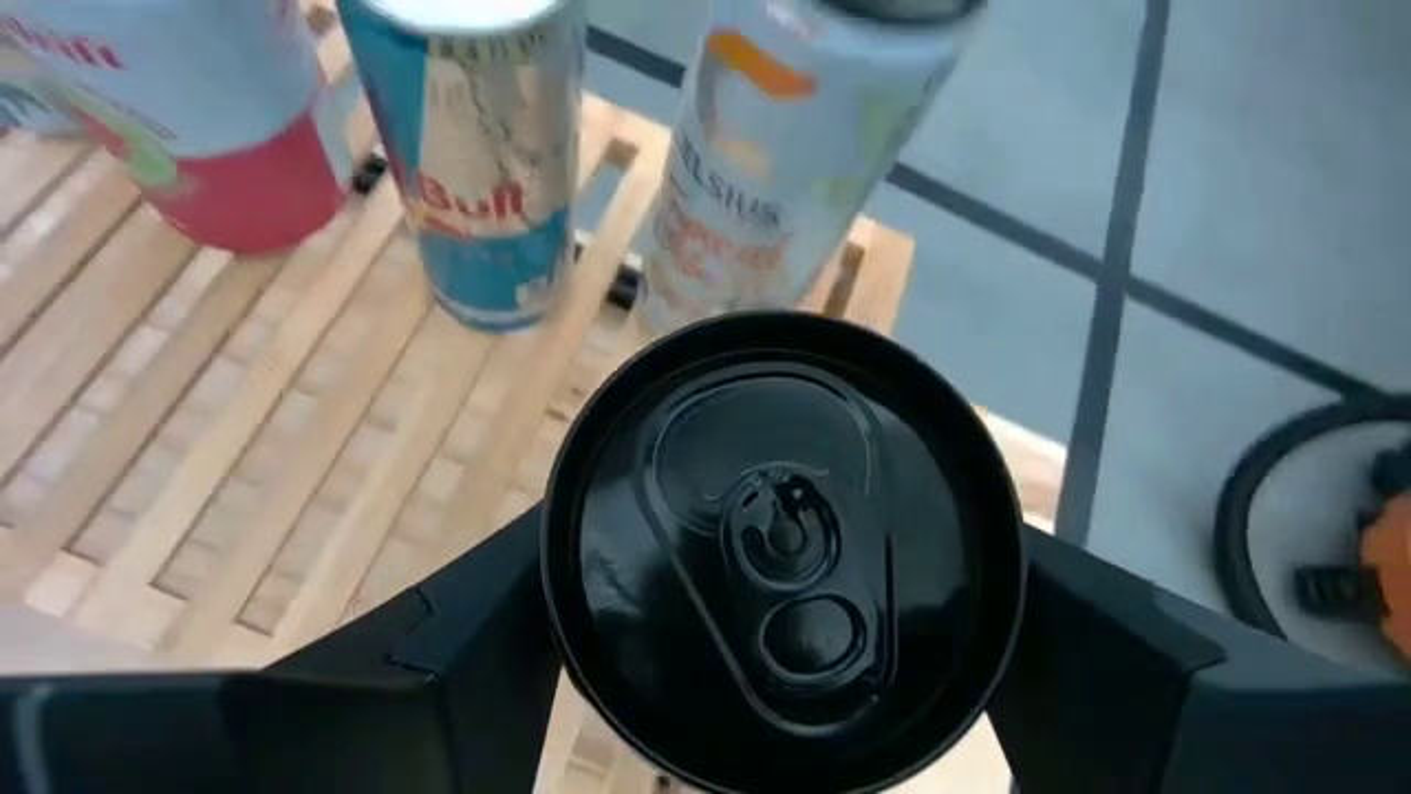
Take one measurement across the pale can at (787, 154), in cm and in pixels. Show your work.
Actual size ≈ 5.0 cm
Opposite edges: (679, 112), (872, 187)
Size in pixels = √((872 - 679)² + (187 - 112)²) = 207 px
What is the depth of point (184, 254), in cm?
24.4
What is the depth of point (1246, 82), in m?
2.12
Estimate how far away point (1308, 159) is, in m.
2.04
